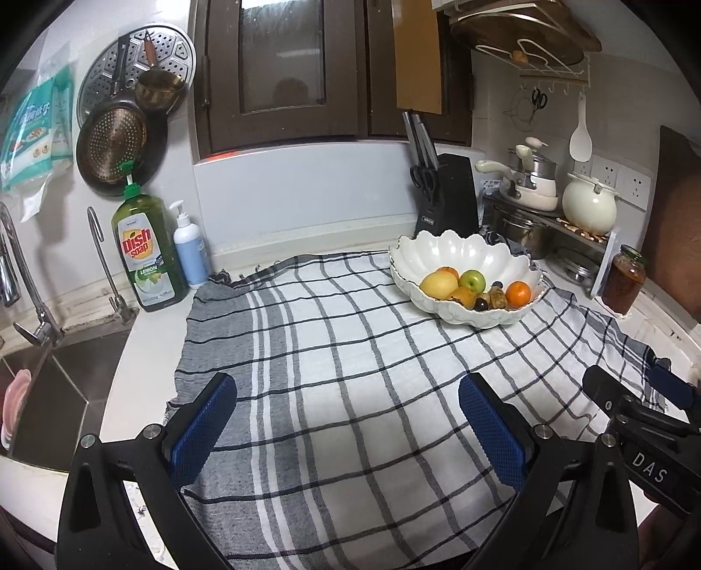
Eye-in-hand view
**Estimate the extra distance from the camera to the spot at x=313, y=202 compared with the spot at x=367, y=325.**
Approx. 17.3 centimeters.

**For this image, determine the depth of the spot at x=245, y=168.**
Approx. 48.7 centimeters.

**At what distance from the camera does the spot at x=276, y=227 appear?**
Approx. 58.5 centimeters.

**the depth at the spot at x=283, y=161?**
Approx. 50.9 centimeters.

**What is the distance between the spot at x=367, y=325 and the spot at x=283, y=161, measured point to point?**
Approx. 38.2 centimeters.

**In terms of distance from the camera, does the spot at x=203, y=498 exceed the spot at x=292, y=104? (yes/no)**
No.

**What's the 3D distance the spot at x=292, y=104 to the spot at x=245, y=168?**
Approx. 18.5 centimeters.

